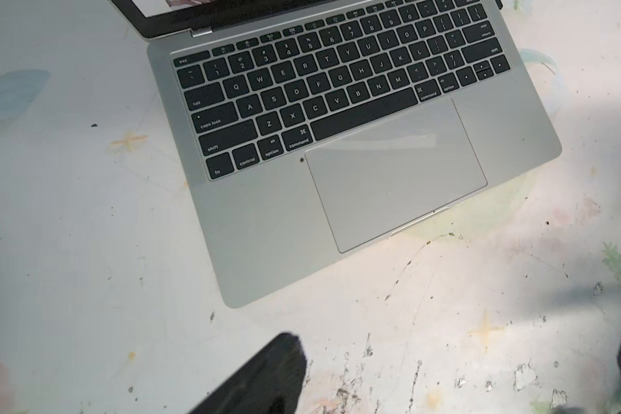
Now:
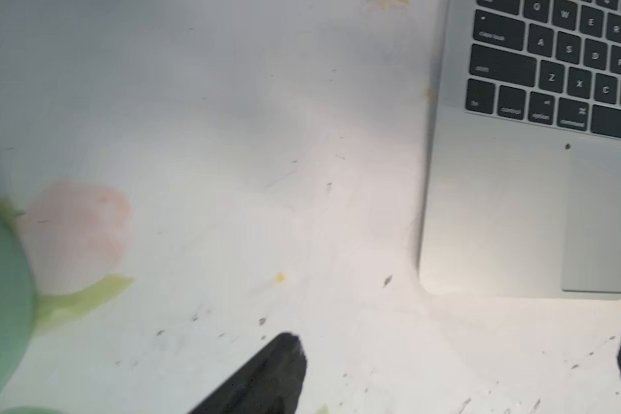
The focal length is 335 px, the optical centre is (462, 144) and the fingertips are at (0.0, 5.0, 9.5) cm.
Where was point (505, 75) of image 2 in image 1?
[232, 142]
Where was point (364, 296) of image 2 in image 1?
[199, 335]
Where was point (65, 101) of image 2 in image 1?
out of view
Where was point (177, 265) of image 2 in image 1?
[54, 386]
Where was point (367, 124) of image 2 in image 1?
[148, 227]
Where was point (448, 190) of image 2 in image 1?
[221, 236]
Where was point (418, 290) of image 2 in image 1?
[235, 310]
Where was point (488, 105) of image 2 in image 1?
[228, 167]
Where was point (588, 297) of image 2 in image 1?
[367, 246]
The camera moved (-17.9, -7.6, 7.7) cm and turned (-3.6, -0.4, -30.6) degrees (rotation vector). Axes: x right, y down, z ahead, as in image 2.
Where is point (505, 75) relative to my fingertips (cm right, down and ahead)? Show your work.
Match in image 1: (232, 142)
Lens distortion: small
Without the rotation = (232, 142) rotated by (3.6, 0.4, 30.6) degrees = (271, 5)
Shift in x = 271 − 505 = -234 px
Pixels from centre = 271 − 462 = -191 px
Depth = (focal length × move right − pixels from centre × move ahead) / shift = (335 × (-17.9) − (-191) × 7.7) / (-234) = (-5996.5 − (-1470.7)) / (-234) = -4525.8 / (-234) = 19.3 cm
Right of the camera ≈ 2.5 cm
Down from the camera ≈ -3.7 cm
From the fingertips = (right, down, depth) − fingertips = (2.5, -3.7, 19.3) − (0.0, 5.0, 9.5) = (2.5, -8.7, 9.8) cm
Between the fingers? no
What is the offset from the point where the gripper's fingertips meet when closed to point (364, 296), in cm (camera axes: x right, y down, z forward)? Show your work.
Match in image 1: (199, 335)
Lens distortion: small
Without the rotation = (199, 335) rotated by (3.6, 0.4, 30.6) degrees = (154, 154)
Shift in x = 154 − 364 = -210 px
Pixels from centre = 154 − 462 = -308 px
Depth = (focal length × move right − pixels from centre × move ahead) / shift = (335 × (-17.9) − (-308) × 7.7) / (-210) = (-5996.5 − (-2371.6)) / (-210) = -3624.9 / (-210) = 17.3 cm
Right of the camera ≈ -5.0 cm
Down from the camera ≈ 7.3 cm
From the fingertips = (right, down, depth) − fingertips = (-5.0, 7.3, 17.3) − (0.0, 5.0, 9.5) = (-5.0, 2.3, 7.8) cm
Between the fingers? no
